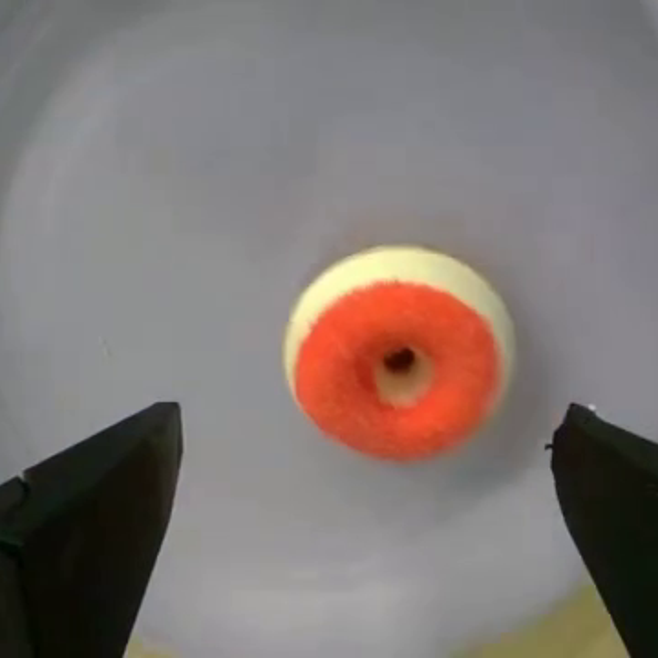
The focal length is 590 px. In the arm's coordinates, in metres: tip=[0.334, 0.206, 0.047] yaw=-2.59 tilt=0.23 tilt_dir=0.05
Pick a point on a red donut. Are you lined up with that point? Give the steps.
Red donut: at (401, 357)
Where the gripper would land: (386, 407)
Error right in the image ≈ 0.003 m
Error up in the image ≈ 0.011 m
Image right, in the arm's axes = (cos(yaw), sin(yaw)) = (cos(-2.59), sin(-2.59)) = (-0.852, -0.524)
Image up, in the arm's axes = (-sin(yaw), cos(yaw)) = (0.524, -0.852)
Move = error right * image right + error up * image up = 0.003 * (-0.852, -0.524) + 0.011 * (0.524, -0.852) = (0.003, -0.011) m
Target = tip + move = (0.334, 0.206) + (0.003, -0.011) = (0.337, 0.195) m
Length of the move = sqrt(0.003^2 + (-0.011)^2) = 0.011 m
Lined up (within 0.02 m)? 0.011 < 0.02, so yes
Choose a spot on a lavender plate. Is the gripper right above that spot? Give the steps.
Lavender plate: at (101, 220)
Where the gripper would land: (386, 407)
Error right in the image ≈ -0.073 m
Error up in the image ≈ 0.038 m
Image right, in the arm's axes = (cos(yaw), sin(yaw)) = (cos(-2.59), sin(-2.59)) = (-0.852, -0.524)
Image up, in the arm's axes = (-sin(yaw), cos(yaw)) = (0.524, -0.852)
Move = error right * image right + error up * image up = -0.073 * (-0.852, -0.524) + 0.038 * (0.524, -0.852) = (0.082, 0.006) m
Target = tip + move = (0.334, 0.206) + (0.082, 0.006) = (0.416, 0.212) m
Length of the move = sqrt(0.082^2 + 0.006^2) = 0.082 m
Lined up (within 0.02 m)? 0.082 >= 0.02, so no
